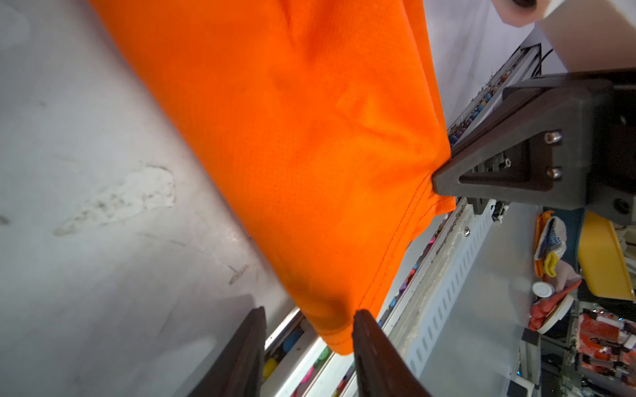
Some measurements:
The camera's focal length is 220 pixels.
In camera coordinates, the point at x=198, y=24 has a depth of 6 centimeters.
From where the picture was taken, the point at x=215, y=154 is about 7 centimeters away.
The distance from the camera to the point at x=362, y=311 is 9 centimeters.
